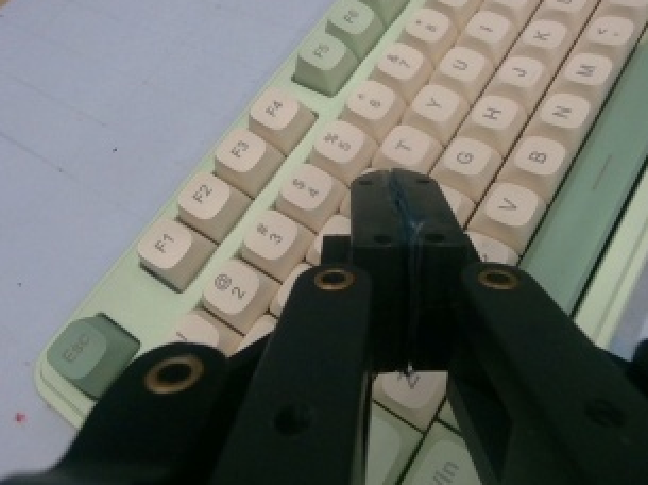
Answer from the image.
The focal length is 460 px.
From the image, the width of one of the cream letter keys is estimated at 16 mm.
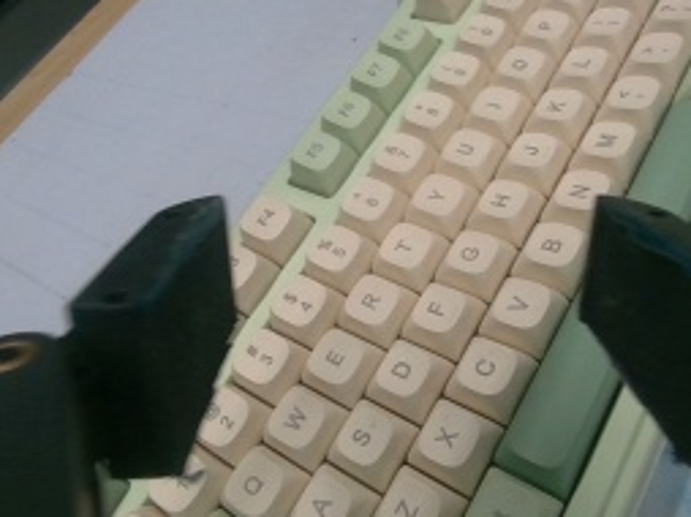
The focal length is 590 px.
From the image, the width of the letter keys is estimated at 16 mm.
